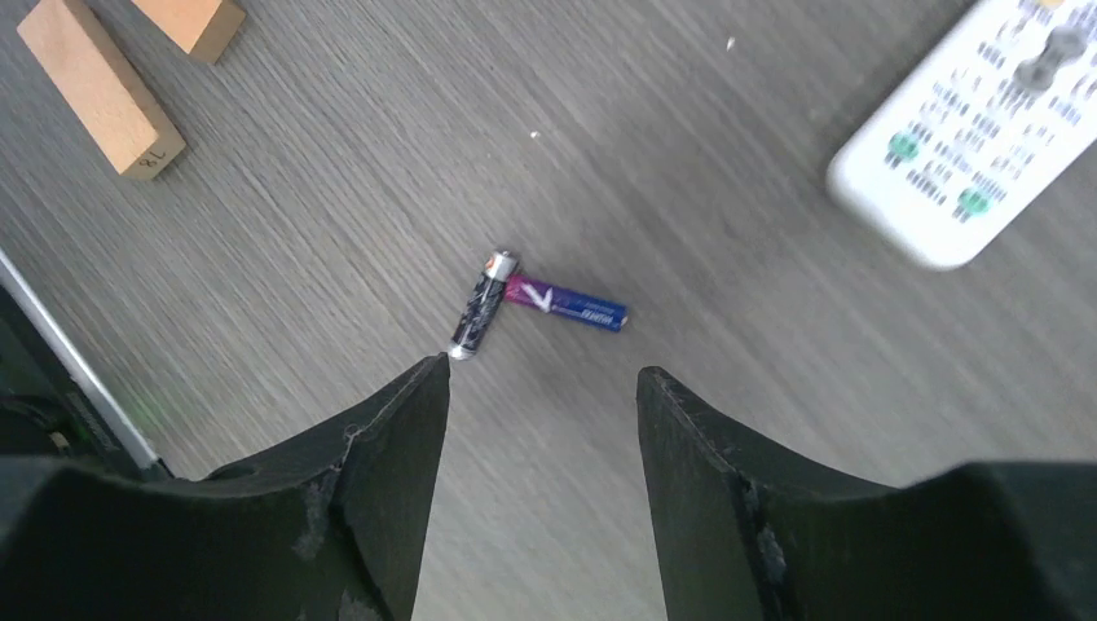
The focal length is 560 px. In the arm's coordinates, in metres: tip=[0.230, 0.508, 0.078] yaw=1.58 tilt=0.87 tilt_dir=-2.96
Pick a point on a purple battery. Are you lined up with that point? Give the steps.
Purple battery: at (534, 294)
Spot straight below the gripper: (574, 354)
Gap right in the image: about -0.012 m
Gap up in the image: about 0.022 m
Image right, in the arm's axes = (cos(yaw), sin(yaw)) = (cos(1.58), sin(1.58)) = (-0.009, 1.000)
Image up, in the arm's axes = (-sin(yaw), cos(yaw)) = (-1.000, -0.009)
Move = gap right * image right + gap up * image up = -0.012 * (-0.009, 1.000) + 0.022 * (-1.000, -0.009) = (-0.022, -0.012) m
New position = tip + move = (0.230, 0.508) + (-0.022, -0.012) = (0.208, 0.496) m
Distance to move = sqrt((-0.022)^2 + (-0.012)^2) = 0.025 m
Lined up (within 0.02 m)? 0.025 >= 0.02, so no
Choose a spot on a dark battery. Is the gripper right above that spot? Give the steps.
Dark battery: at (489, 290)
Spot straight below the gripper: (574, 354)
Gap right in the image: about -0.029 m
Gap up in the image: about 0.023 m
Image right, in the arm's axes = (cos(yaw), sin(yaw)) = (cos(1.58), sin(1.58)) = (-0.009, 1.000)
Image up, in the arm's axes = (-sin(yaw), cos(yaw)) = (-1.000, -0.009)
Move = gap right * image right + gap up * image up = -0.029 * (-0.009, 1.000) + 0.023 * (-1.000, -0.009) = (-0.023, -0.029) m
New position = tip + move = (0.230, 0.508) + (-0.023, -0.029) = (0.207, 0.479) m
Distance to move = sqrt((-0.023)^2 + (-0.029)^2) = 0.037 m
Lined up (within 0.02 m)? 0.037 >= 0.02, so no
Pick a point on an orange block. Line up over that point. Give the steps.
Orange block: at (89, 70)
Spot straight below the gripper: (574, 354)
Gap right in the image: about -0.191 m
Gap up in the image: about 0.110 m
Image right, in the arm's axes = (cos(yaw), sin(yaw)) = (cos(1.58), sin(1.58)) = (-0.009, 1.000)
Image up, in the arm's axes = (-sin(yaw), cos(yaw)) = (-1.000, -0.009)
Move = gap right * image right + gap up * image up = -0.191 * (-0.009, 1.000) + 0.110 * (-1.000, -0.009) = (-0.108, -0.192) m
New position = tip + move = (0.230, 0.508) + (-0.108, -0.192) = (0.122, 0.316) m
Distance to move = sqrt((-0.108)^2 + (-0.192)^2) = 0.220 m
Lined up before moving (within 0.02 m)? 0.220 >= 0.02, so no
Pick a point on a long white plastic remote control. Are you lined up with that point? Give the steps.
Long white plastic remote control: at (981, 130)
Spot straight below the gripper: (574, 354)
Gap right in the image: about 0.121 m
Gap up in the image: about 0.069 m
Image right, in the arm's axes = (cos(yaw), sin(yaw)) = (cos(1.58), sin(1.58)) = (-0.009, 1.000)
Image up, in the arm's axes = (-sin(yaw), cos(yaw)) = (-1.000, -0.009)
Move = gap right * image right + gap up * image up = 0.121 * (-0.009, 1.000) + 0.069 * (-1.000, -0.009) = (-0.070, 0.120) m
New position = tip + move = (0.230, 0.508) + (-0.070, 0.120) = (0.160, 0.628) m
Distance to move = sqrt((-0.070)^2 + 0.120^2) = 0.139 m
Lined up (within 0.02 m)? 0.139 >= 0.02, so no
